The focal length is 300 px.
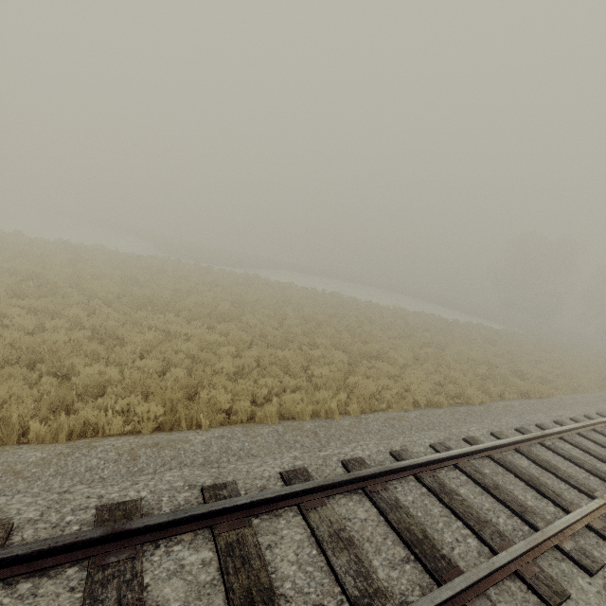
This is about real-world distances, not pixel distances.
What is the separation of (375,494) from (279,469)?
139 cm

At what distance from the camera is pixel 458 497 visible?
4582 millimetres

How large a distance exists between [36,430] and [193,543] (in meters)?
3.20

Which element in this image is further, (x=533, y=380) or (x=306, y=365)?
(x=533, y=380)

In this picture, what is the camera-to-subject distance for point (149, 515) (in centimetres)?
328

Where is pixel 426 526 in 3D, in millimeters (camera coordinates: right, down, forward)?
(1622, 2940, 3979)

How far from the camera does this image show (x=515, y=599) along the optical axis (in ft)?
10.8

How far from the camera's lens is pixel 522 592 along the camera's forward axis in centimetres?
340

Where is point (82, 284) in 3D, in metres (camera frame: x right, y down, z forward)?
(-8.77, -0.74, 12.07)

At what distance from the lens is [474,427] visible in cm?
725

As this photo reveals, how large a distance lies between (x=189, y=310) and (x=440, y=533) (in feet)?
37.6

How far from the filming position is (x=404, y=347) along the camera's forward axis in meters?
13.5

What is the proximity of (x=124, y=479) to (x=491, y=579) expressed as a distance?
174 inches

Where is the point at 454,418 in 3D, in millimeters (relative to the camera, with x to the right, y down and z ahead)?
(3869, 2953, 7715)

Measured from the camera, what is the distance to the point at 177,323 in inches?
402

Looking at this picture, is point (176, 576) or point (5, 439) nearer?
point (176, 576)

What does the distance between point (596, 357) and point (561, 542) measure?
2911cm

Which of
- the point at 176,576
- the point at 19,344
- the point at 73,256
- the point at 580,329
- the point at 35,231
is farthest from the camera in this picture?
the point at 580,329

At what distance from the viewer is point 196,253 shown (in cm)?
3484

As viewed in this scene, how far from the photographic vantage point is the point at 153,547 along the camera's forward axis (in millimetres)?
2979

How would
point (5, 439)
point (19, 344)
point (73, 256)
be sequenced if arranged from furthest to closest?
1. point (73, 256)
2. point (19, 344)
3. point (5, 439)

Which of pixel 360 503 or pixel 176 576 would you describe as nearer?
pixel 176 576
